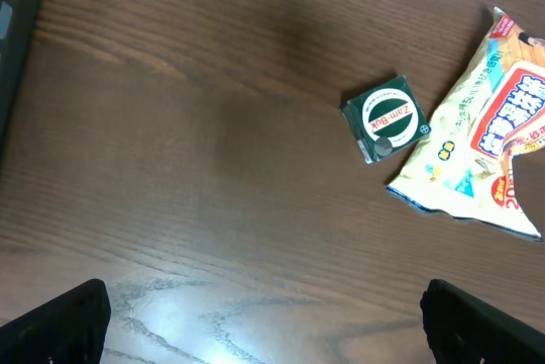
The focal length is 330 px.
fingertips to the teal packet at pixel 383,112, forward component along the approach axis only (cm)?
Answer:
Approximately 23.2cm.
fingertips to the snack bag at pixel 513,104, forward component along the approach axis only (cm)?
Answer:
Approximately 21.9cm.
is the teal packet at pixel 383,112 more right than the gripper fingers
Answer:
yes
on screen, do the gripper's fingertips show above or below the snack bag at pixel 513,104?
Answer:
In the shot, the gripper's fingertips are below the snack bag at pixel 513,104.
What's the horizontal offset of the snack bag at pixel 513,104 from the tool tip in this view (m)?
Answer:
Something like 0.223m to the right.
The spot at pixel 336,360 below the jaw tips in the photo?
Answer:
Yes.
